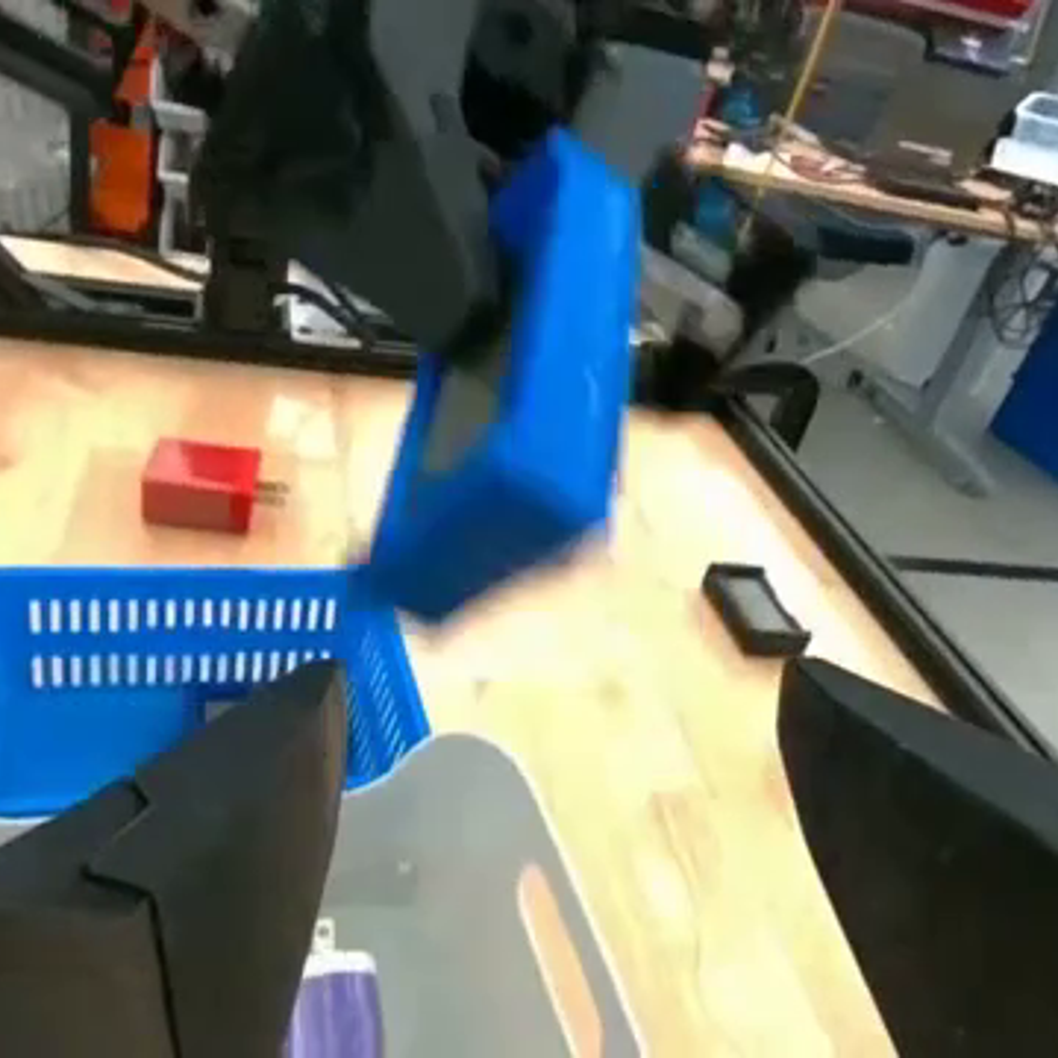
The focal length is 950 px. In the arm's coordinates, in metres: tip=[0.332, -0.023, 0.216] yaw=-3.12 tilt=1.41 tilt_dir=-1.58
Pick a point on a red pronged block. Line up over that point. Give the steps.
Red pronged block: pixel (201, 474)
Going straight down, the gripper lands at: (559, 696)
Error right in the image ≈ -0.118 m
Error up in the image ≈ 0.339 m
Image right, in the arm's axes = (cos(yaw), sin(yaw)) = (cos(-3.12), sin(-3.12)) = (-1.000, -0.022)
Image up, in the arm's axes = (-sin(yaw), cos(yaw)) = (0.022, -1.000)
Move = error right × image right + error up × image up = -0.118 × (-1.000, -0.022) + 0.339 × (0.022, -1.000) = (0.125, -0.336) m
Target = tip + move = (0.332, -0.023) + (0.125, -0.336) = (0.457, -0.359) m
Distance to move = √(0.125² + (-0.336)²) = 0.358 m
Lined up to begin with (within 0.02 m)? 0.358 ≥ 0.02, so no
